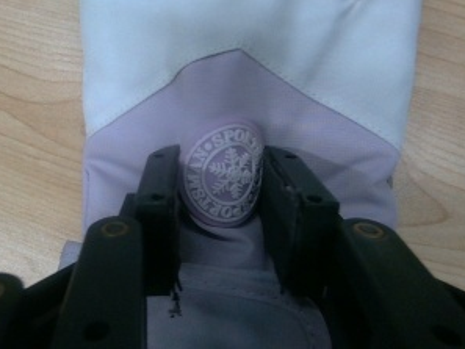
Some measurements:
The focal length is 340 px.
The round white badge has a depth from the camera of 9.2 cm.
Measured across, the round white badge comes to 2.2 cm.
